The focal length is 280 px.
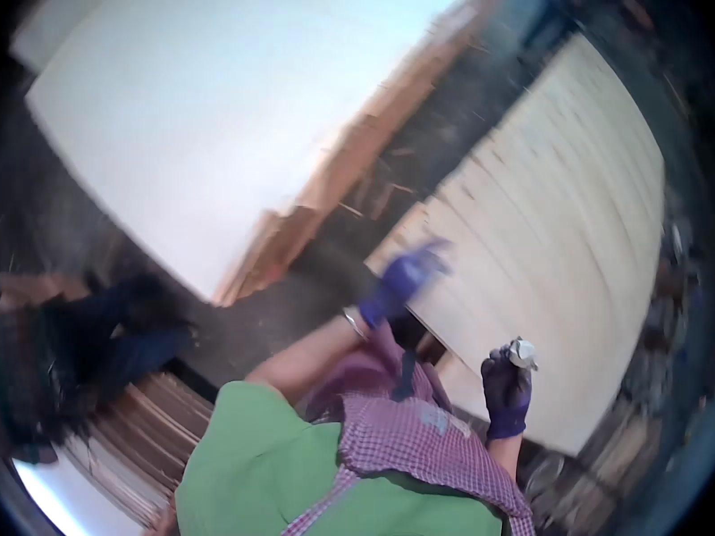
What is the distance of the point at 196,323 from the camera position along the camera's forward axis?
1217mm

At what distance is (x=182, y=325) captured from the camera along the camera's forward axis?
3.944ft

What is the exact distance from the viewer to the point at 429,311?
81.2cm

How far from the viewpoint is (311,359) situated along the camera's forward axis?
0.37 metres

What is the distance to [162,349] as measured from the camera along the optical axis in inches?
43.17

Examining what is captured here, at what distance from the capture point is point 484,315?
79.4 centimetres

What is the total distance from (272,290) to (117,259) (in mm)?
987

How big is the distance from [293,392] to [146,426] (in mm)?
846

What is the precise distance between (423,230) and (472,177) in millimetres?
258

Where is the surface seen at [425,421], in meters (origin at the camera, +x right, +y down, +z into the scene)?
(0.075, 0.167, 0.259)

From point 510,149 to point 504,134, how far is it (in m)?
0.07

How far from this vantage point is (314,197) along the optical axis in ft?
1.18

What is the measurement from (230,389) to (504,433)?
0.41 metres

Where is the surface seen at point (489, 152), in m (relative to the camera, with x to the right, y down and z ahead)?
(0.465, -0.402, 0.823)

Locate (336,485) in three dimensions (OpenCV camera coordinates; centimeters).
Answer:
(-1.4, 16.7, 16.1)

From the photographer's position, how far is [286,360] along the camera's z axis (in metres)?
0.37

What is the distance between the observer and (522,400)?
0.34 meters
